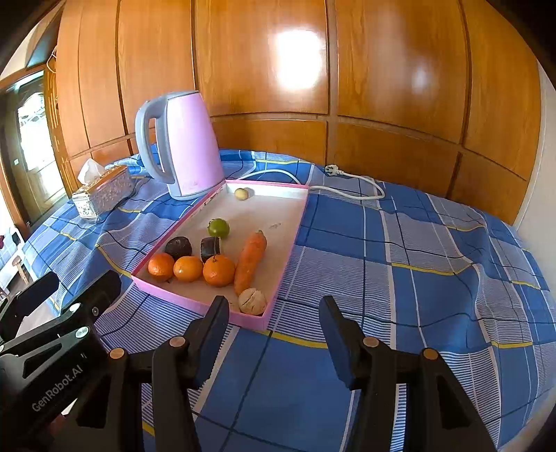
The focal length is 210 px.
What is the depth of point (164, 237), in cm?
29.2
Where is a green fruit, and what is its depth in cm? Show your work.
Location: (218, 228)
Edges: (207, 225), (229, 230)
Size in the image = sqrt((229 - 207)**2 + (230 - 225)**2) = 23 px
Actual size ~ 3.5 cm
Depth = focal length * actual size / size in the image = 210 * 3.5 / 23 = 32.0 cm
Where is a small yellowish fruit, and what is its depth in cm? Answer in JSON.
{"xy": [241, 194], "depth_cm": 41.8}
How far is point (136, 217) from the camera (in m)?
0.415
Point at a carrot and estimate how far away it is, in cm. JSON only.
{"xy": [250, 259], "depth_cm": 25.9}
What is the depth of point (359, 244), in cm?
32.4
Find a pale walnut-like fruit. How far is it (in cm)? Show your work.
Location: (252, 301)
Edges: (237, 301), (266, 301)
Size in the image = 266 - 237 = 29 px
Actual size ~ 2.9 cm
Depth = focal length * actual size / size in the image = 210 * 2.9 / 29 = 21.0 cm
